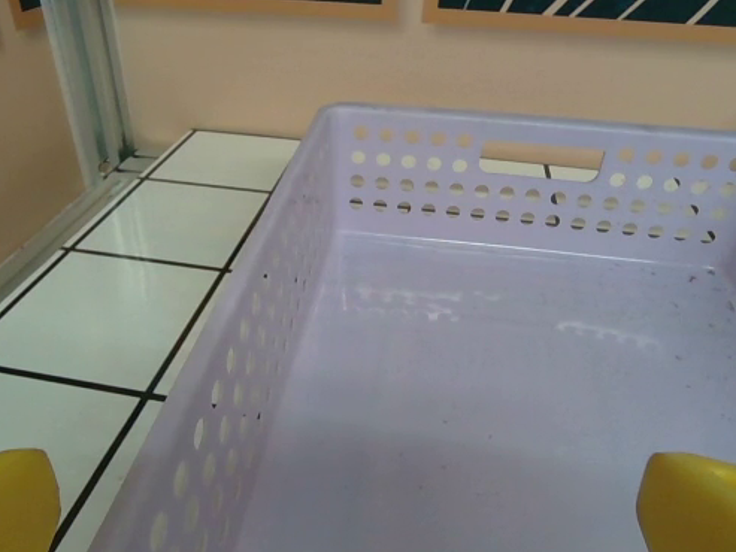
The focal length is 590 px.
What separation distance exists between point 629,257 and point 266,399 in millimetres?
241

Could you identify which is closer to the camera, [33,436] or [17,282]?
[33,436]

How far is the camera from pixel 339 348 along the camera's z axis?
0.287m

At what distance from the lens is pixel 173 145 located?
482mm

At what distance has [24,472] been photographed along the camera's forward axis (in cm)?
8.4

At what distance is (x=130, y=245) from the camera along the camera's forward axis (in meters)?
0.355

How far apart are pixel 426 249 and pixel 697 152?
157 millimetres

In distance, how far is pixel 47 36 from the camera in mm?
432

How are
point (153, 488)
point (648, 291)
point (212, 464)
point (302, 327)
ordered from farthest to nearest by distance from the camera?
point (648, 291), point (302, 327), point (212, 464), point (153, 488)

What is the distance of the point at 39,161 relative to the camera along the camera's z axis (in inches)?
17.23

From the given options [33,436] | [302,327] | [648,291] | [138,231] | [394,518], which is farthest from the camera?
[138,231]

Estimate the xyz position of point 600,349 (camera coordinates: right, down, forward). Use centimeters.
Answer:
(11.4, 3.6, 29.5)

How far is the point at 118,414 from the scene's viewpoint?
0.249 m

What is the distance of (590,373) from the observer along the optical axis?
0.922ft

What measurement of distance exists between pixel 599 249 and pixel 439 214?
0.097 meters

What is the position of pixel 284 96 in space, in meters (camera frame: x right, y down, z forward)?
(-0.070, -0.149, 0.485)

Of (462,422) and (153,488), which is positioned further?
(462,422)

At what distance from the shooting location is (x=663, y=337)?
0.305 m

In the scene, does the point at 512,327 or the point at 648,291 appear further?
the point at 648,291

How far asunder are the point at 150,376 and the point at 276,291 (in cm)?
8.0

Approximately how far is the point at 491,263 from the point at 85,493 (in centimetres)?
24.1

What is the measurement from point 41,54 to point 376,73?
0.842ft

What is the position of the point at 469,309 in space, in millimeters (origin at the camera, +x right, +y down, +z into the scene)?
(53, 18, 315)
